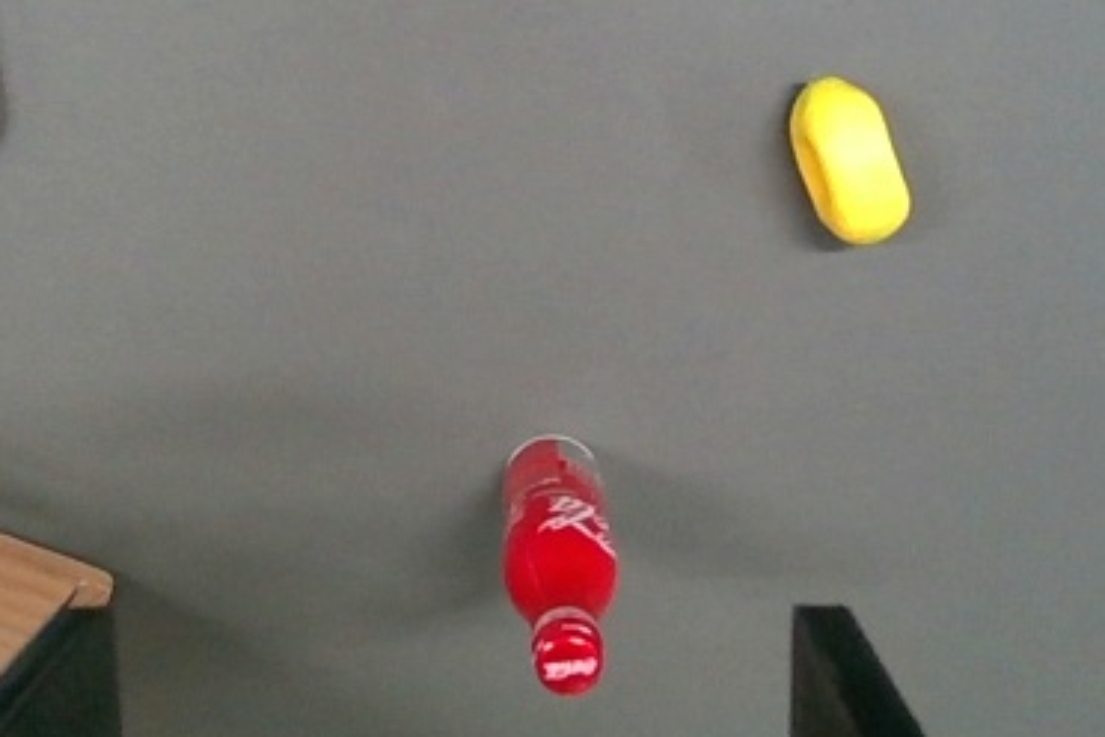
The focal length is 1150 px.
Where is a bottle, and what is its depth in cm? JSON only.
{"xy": [559, 563], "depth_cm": 50.8}
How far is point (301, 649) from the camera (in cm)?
63.7
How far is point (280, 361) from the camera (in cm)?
60.5
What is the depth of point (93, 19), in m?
0.569
